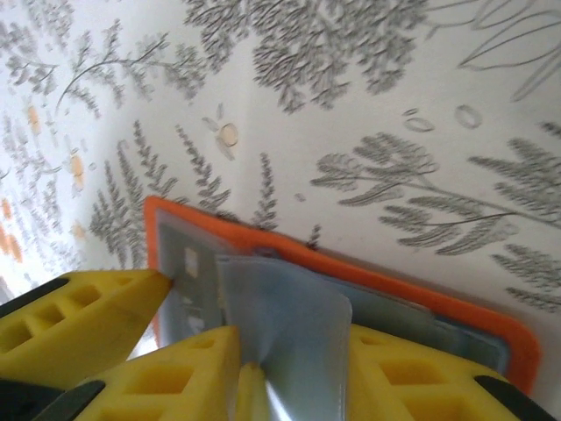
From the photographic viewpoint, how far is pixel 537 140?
0.07 metres

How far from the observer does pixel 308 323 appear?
112 millimetres

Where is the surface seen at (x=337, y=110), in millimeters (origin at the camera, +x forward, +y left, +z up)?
(90, -14, 26)

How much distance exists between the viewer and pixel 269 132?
0.345ft

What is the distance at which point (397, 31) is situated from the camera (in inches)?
3.02

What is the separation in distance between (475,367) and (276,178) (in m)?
0.07

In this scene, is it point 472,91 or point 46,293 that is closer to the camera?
point 472,91

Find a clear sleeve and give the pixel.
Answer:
(290, 307)

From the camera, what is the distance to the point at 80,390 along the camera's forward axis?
0.06 metres

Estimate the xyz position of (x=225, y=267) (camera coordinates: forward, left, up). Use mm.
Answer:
(129, 22, -21)

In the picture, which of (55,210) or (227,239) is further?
(55,210)

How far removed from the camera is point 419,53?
7.5cm

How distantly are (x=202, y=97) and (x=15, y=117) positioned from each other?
198 millimetres

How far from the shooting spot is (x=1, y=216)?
0.32 m

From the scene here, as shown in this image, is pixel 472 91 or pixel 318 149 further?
pixel 318 149

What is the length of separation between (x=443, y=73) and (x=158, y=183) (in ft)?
0.39

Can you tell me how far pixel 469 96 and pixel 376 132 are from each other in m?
0.02

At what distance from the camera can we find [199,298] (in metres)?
0.15
